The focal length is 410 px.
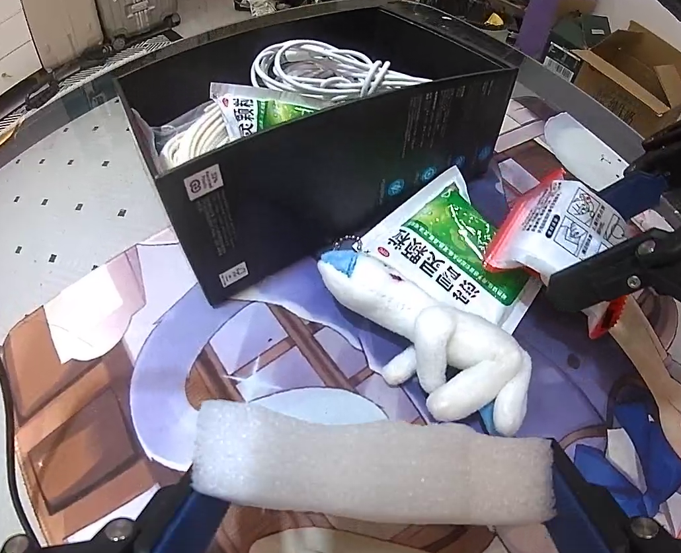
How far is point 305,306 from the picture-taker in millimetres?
180

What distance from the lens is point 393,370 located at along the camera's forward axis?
0.156 m

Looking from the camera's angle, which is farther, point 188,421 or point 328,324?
point 328,324

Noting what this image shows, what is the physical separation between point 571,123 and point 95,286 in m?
0.363

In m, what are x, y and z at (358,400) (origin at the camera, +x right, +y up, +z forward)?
(0.007, -0.049, 0.156)

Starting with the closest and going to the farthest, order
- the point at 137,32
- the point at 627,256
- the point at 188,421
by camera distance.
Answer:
the point at 627,256
the point at 188,421
the point at 137,32

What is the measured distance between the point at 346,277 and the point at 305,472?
0.268 feet

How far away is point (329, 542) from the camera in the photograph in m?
0.123

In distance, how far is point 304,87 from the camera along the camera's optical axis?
199mm

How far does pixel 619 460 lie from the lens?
0.137 m

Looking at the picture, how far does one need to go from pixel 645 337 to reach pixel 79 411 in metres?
0.287

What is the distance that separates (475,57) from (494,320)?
142mm

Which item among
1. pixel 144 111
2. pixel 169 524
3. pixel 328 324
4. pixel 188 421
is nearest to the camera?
pixel 169 524

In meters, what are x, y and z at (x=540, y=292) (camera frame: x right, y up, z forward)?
(0.100, -0.006, 0.187)

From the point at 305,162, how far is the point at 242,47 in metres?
0.118

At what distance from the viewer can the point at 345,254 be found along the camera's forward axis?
0.521 ft

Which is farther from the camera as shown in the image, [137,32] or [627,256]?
[137,32]

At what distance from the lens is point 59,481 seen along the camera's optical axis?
0.129 meters

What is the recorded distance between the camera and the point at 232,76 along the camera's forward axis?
0.713 feet

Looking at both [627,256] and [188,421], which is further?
[188,421]

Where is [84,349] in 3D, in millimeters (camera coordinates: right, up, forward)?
(-125, -30, 166)

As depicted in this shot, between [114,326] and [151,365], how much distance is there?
32 mm

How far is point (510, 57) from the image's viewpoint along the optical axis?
38.7cm
